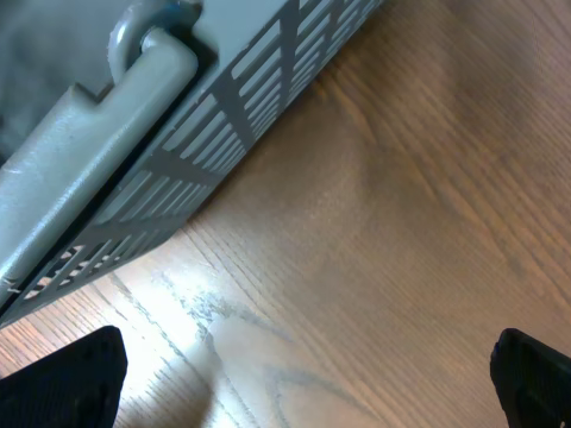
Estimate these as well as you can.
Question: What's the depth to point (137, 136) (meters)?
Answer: Approximately 0.107 meters

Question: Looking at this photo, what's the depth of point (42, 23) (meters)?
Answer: Approximately 0.342 meters

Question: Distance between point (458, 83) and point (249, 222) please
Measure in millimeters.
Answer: Approximately 230 millimeters

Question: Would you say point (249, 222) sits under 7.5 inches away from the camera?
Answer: No

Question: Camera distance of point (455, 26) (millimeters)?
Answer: Approximately 348 millimeters

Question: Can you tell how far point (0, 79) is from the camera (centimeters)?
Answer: Approximately 34.2 centimeters

